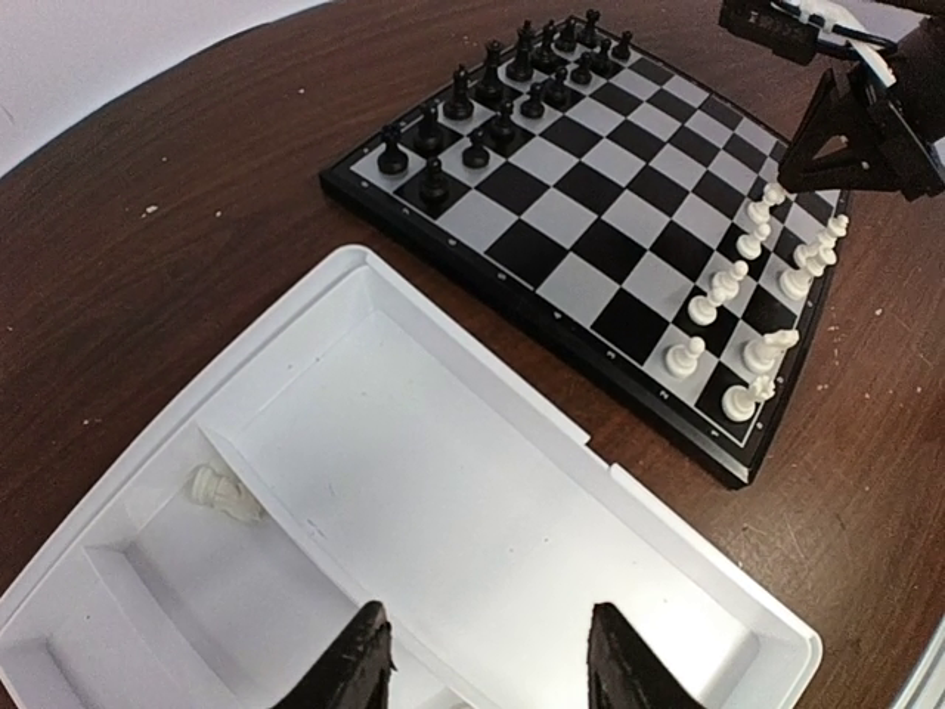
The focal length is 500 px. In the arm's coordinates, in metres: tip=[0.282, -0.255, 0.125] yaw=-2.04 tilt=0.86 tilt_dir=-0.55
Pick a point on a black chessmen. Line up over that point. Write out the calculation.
Black chessmen: pixel (458, 110)
Spot straight below the gripper: (466, 605)
Error right in the picture ≈ -0.015 m
Error up in the picture ≈ 0.270 m
Picture right, in the arm's axes = (cos(yaw), sin(yaw)) = (cos(-2.04), sin(-2.04)) = (-0.452, -0.892)
Picture up, in the arm's axes = (-sin(yaw), cos(yaw)) = (0.892, -0.452)
Move = error right × picture right + error up × picture up = -0.015 × (-0.452, -0.892) + 0.270 × (0.892, -0.452) = (0.248, -0.109) m
Goal = tip + move = (0.282, -0.255) + (0.248, -0.109) = (0.530, -0.364) m
Length of the move = √(0.248² + (-0.109)²) = 0.271 m
Lined up to begin with (within 0.02 m)? 0.271 ≥ 0.02, so no
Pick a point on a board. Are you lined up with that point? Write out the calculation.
Board: pixel (598, 220)
Spot straight below the gripper: (466, 605)
Error right in the picture ≈ 0.066 m
Error up in the picture ≈ 0.193 m
Picture right, in the arm's axes = (cos(yaw), sin(yaw)) = (cos(-2.04), sin(-2.04)) = (-0.452, -0.892)
Picture up, in the arm's axes = (-sin(yaw), cos(yaw)) = (0.892, -0.452)
Move = error right × picture right + error up × picture up = 0.066 × (-0.452, -0.892) + 0.193 × (0.892, -0.452) = (0.142, -0.146) m
Goal = tip + move = (0.282, -0.255) + (0.142, -0.146) = (0.424, -0.401) m
Length of the move = √(0.142² + (-0.146)²) = 0.204 m
Lined up (within 0.02 m)? 0.204 ≥ 0.02, so no
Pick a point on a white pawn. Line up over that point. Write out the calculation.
White pawn: pixel (684, 355)
Spot straight below the gripper: (466, 605)
Error right in the picture ≈ 0.098 m
Error up in the picture ≈ 0.109 m
Picture right, in the arm's axes = (cos(yaw), sin(yaw)) = (cos(-2.04), sin(-2.04)) = (-0.452, -0.892)
Picture up, in the arm's axes = (-sin(yaw), cos(yaw)) = (0.892, -0.452)
Move = error right × picture right + error up × picture up = 0.098 × (-0.452, -0.892) + 0.109 × (0.892, -0.452) = (0.053, -0.137) m
Goal = tip + move = (0.282, -0.255) + (0.053, -0.137) = (0.335, -0.392) m
Length of the move = √(0.053² + (-0.137)²) = 0.147 m
Lined up to begin with (within 0.02 m)? 0.147 ≥ 0.02, so no
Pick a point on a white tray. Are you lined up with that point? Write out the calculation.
White tray: pixel (421, 486)
Spot straight below the gripper: (466, 605)
Error right in the picture ≈ -0.021 m
Error up in the picture ≈ 0.051 m
Picture right, in the arm's axes = (cos(yaw), sin(yaw)) = (cos(-2.04), sin(-2.04)) = (-0.452, -0.892)
Picture up, in the arm's axes = (-sin(yaw), cos(yaw)) = (0.892, -0.452)
Move = error right × picture right + error up × picture up = -0.021 × (-0.452, -0.892) + 0.051 × (0.892, -0.452) = (0.055, -0.004) m
Goal = tip + move = (0.282, -0.255) + (0.055, -0.004) = (0.337, -0.259) m
Length of the move = √(0.055² + (-0.004)²) = 0.055 m
Lined up (within 0.02 m)? 0.055 ≥ 0.02, so no
